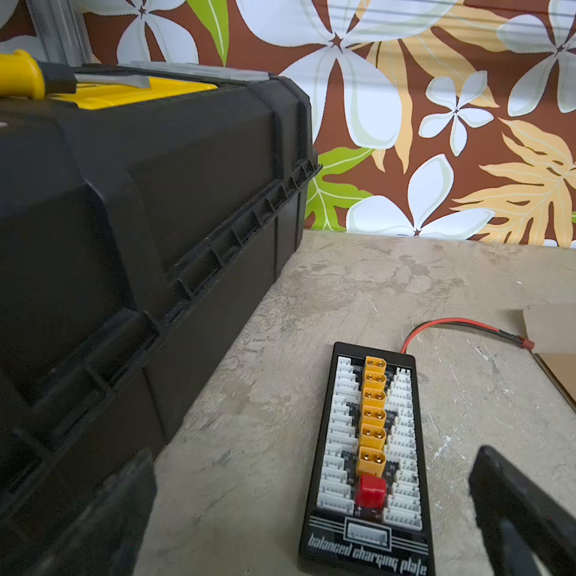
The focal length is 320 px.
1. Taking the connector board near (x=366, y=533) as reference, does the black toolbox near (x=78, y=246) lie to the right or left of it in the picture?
Left.
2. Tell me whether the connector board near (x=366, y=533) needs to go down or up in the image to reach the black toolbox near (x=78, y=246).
Up.
